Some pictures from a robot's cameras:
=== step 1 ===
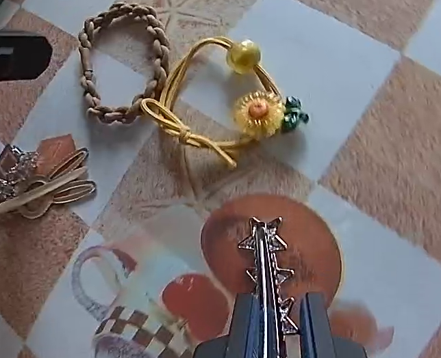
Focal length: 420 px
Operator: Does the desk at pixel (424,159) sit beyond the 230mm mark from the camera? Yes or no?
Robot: no
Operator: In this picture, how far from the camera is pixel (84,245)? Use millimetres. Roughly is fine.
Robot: approx. 162mm
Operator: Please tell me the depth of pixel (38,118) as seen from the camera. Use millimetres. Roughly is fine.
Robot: approx. 183mm
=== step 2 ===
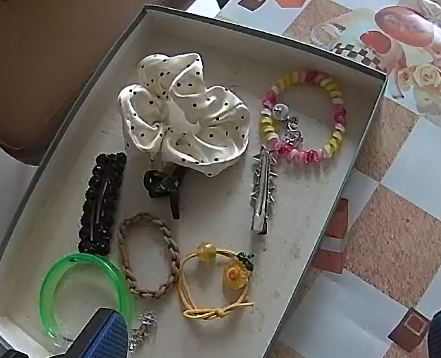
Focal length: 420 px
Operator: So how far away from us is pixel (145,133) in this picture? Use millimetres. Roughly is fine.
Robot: approx. 276mm
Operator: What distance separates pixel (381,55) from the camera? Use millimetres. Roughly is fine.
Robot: approx. 302mm
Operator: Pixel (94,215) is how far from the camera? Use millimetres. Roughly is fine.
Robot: approx. 297mm
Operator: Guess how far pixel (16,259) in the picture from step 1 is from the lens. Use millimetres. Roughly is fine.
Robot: approx. 170mm
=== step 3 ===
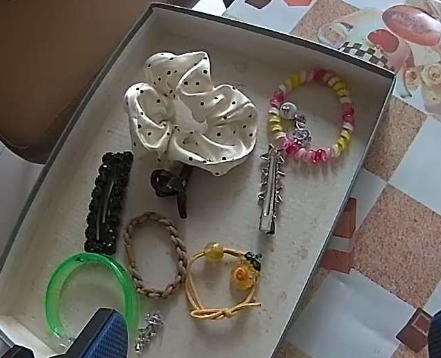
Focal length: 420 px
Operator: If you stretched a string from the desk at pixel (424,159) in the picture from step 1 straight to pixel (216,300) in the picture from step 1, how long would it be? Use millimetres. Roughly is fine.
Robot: approx. 90mm
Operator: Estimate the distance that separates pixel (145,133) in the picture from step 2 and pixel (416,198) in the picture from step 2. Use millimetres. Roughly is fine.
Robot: approx. 187mm
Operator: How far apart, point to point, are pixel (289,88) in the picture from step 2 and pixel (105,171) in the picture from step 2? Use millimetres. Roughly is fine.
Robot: approx. 150mm
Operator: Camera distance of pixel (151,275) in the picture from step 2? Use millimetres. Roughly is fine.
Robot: approx. 281mm
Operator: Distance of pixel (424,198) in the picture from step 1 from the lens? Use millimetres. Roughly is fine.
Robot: approx. 134mm
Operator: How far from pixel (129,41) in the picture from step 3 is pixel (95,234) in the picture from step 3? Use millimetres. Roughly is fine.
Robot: approx. 153mm
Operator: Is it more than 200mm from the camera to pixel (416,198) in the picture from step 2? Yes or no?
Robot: yes
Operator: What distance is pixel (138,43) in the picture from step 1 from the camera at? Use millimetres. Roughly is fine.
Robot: approx. 178mm
